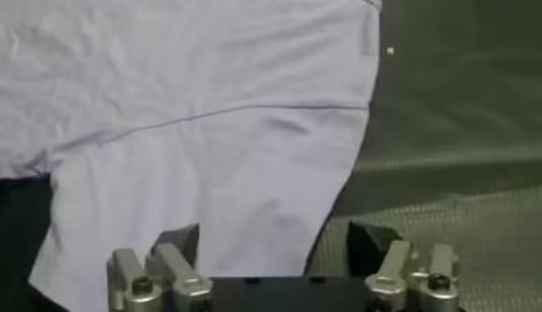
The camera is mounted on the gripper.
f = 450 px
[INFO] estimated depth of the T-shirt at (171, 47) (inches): 15
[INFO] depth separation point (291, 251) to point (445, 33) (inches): 4
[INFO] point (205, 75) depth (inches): 13
